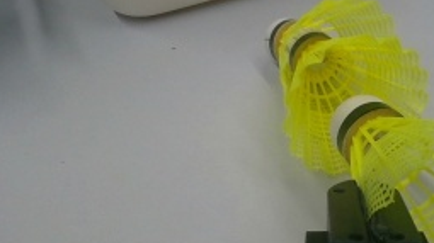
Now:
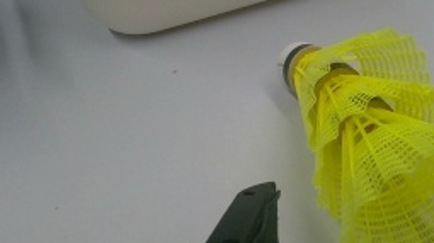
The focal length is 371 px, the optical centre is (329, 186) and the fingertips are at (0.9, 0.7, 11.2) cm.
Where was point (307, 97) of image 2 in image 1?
[287, 65]
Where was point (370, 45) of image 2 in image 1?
[342, 12]
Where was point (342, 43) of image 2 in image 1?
[315, 11]
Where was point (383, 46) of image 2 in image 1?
[354, 13]
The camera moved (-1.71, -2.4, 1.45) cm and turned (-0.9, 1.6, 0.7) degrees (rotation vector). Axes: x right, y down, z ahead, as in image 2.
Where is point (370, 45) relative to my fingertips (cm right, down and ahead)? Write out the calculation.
Match in image 1: (342, 12)
Lens distortion: small
Without the rotation = (342, 12) rotated by (0.9, -1.6, -0.7) degrees = (330, 5)
Disparity in x = 330 - 370 = -40 px
Pixels from centre = 330 - 329 = 1 px
Depth = (focal length * move right - pixels from centre * move ahead) / disparity = (371 * (-1.71) - 1 * 1.45) / (-40) = (-634.41 - 1.45) / (-40) = -635.86 / (-40) = 15.9 cm
Right of the camera = (x - centre x) * depth / focal length = (370 - 329) * 15.9 / 371 = 1.8 cm
Down from the camera = (y - centre y) * depth / focal length = (45 - 186) * 15.9 / 371 = -6.0 cm
Offset = (right, down, depth) - fingertips = (1.8, -6.0, 15.9) - (0.9, 0.7, 11.2) = (0.9, -6.7, 4.7) cm
Is that point where the fingertips would close? no
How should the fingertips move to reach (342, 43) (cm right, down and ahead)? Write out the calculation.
Match in image 1: (315, 11)
Lens distortion: small
Without the rotation = (315, 11) rotated by (0.9, -1.6, -0.7) degrees = (302, 4)
Disparity in x = 302 - 342 = -40 px
Pixels from centre = 302 - 329 = -27 px
Depth = (focal length * move right - pixels from centre * move ahead) / disparity = (371 * (-1.71) - (-27) * 1.45) / (-40) = (-634.41 - (-39.15)) / (-40) = -595.26 / (-40) = 14.9 cm
Right of the camera = (x - centre x) * depth / focal length = (342 - 329) * 14.9 / 371 = 0.5 cm
Down from the camera = (y - centre y) * depth / focal length = (43 - 186) * 14.9 / 371 = -5.7 cm
Offset = (right, down, depth) - fingertips = (0.5, -5.7, 14.9) - (0.9, 0.7, 11.2) = (-0.4, -6.4, 3.7) cm
Is that point where the fingertips would close? no
